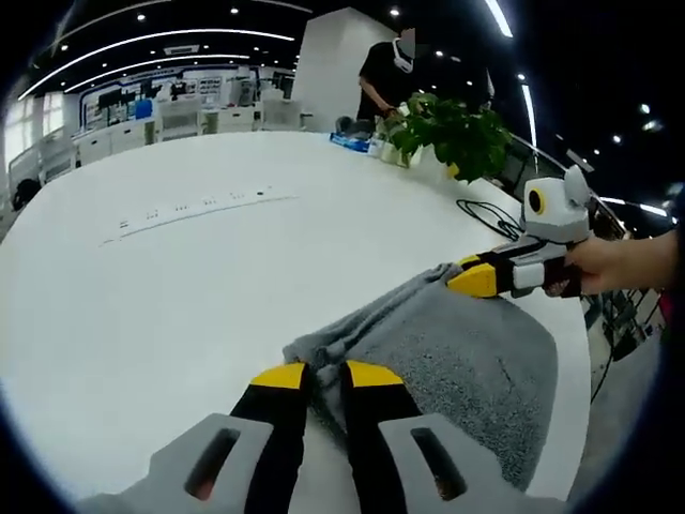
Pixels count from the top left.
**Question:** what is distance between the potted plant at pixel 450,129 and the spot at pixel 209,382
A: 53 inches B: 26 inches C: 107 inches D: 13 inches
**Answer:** B

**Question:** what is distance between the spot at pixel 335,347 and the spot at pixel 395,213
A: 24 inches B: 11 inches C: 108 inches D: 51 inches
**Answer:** B

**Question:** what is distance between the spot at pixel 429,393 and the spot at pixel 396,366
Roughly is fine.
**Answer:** 1 inch

